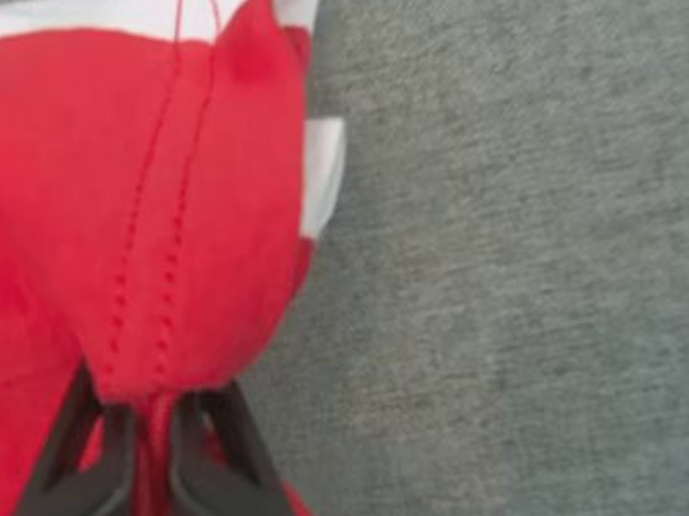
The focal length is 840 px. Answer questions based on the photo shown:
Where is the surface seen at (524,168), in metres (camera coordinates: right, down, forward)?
(0.024, -0.012, 0.127)

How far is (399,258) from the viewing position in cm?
12.6

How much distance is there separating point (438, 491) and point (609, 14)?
2.73 inches

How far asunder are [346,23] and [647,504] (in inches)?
3.06

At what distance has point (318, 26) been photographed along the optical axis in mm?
129

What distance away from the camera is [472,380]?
0.12 m

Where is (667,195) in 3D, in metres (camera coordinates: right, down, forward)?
(0.041, -0.008, 0.126)

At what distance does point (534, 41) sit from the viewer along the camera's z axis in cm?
12.9

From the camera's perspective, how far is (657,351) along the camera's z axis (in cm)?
12.4

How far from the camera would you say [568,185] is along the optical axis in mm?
126

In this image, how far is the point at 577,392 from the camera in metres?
0.12

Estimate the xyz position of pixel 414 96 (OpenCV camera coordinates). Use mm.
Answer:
(9, -23, 128)

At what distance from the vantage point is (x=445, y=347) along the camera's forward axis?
0.12 metres

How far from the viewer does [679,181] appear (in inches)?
4.97
